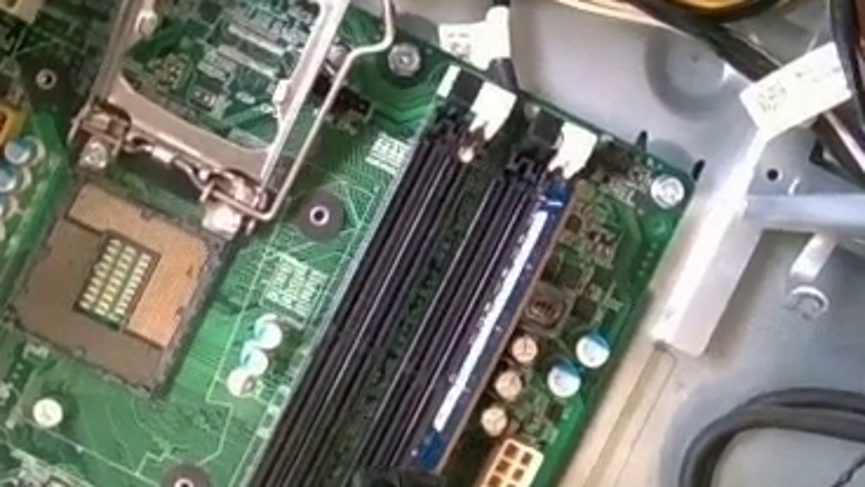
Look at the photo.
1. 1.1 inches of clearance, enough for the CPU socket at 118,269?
No
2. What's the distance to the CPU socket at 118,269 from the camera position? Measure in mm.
226 millimetres
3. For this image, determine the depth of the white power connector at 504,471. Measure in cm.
21.8 centimetres
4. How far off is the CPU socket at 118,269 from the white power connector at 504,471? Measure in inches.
4.1 inches
